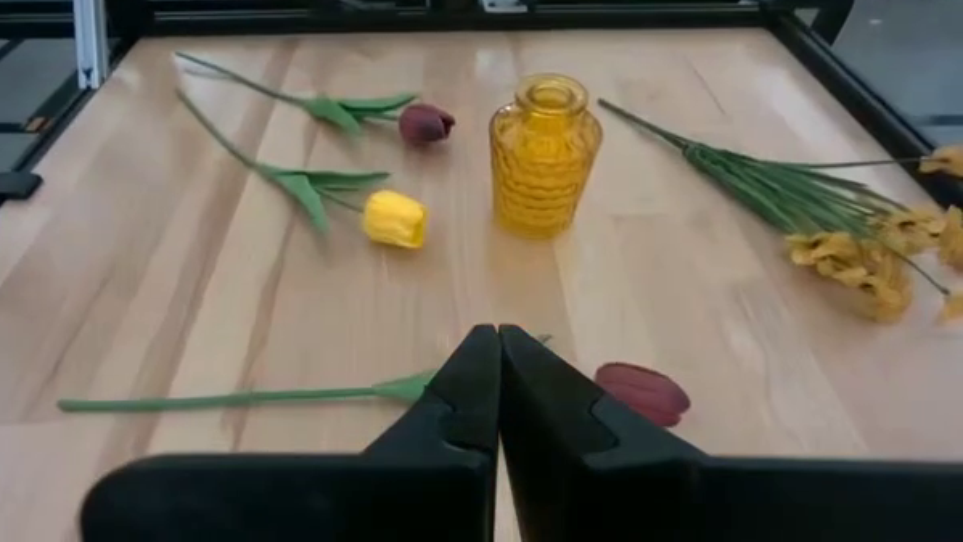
In the gripper frame, how far must I translate up or down so I'm aligned with the leaf located at 322,106? Use mm. Answer: up by 17
how much do i slide the jaws over and up or down so they're lined up on the yellow vase
Use mm. Answer: right by 47; up by 15
What is the remaining forward travel for the fingers to reach the leaf located at 322,106? Use mm. Digits only. Answer: 388
Gripper tips nearest to the dark red tulip located at 639,386 or the stem located at 246,398? Answer: dark red tulip
Distance of the yellow vase from the lens? Use mm. Digits only. Answer: 316
Tell me whether the leaf located at 322,106 is left or right of the end effector. Answer: left
